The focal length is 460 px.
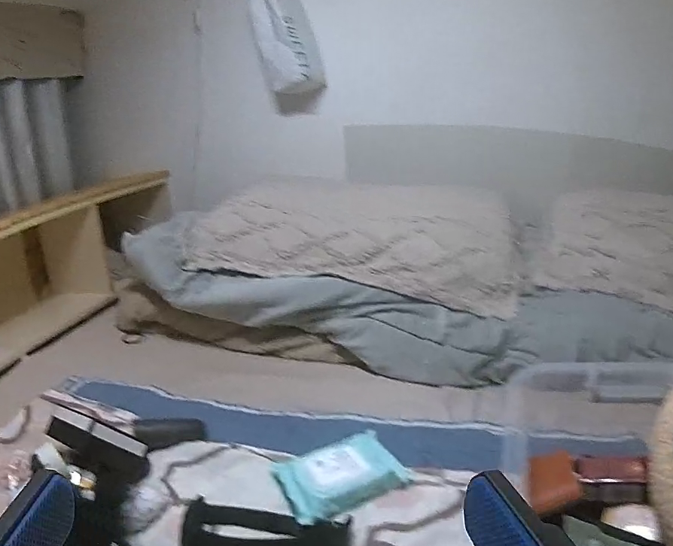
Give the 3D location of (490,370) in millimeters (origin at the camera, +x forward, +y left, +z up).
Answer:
(737, -261, -155)

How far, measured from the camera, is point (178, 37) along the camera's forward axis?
3.978ft

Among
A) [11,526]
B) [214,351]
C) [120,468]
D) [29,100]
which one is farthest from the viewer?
[29,100]

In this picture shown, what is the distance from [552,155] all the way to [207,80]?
96.0 cm

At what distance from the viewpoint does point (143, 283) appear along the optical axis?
947 mm

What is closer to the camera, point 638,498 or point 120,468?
point 638,498

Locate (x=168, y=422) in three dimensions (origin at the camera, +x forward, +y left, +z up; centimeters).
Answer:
(59.8, 23.5, -20.8)

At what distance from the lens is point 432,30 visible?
106.2 centimetres

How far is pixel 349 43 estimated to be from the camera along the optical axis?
1123 millimetres

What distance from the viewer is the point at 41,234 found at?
3.679ft

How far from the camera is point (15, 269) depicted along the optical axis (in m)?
1.05

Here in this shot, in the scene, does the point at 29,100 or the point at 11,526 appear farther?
the point at 29,100

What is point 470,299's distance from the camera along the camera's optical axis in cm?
77.7

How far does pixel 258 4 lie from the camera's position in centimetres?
105.1

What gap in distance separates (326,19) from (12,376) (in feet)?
3.76

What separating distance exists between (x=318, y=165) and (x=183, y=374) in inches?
27.43

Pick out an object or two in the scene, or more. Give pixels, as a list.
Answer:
- clear plastic bin (637, 395)

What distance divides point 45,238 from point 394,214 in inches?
37.36
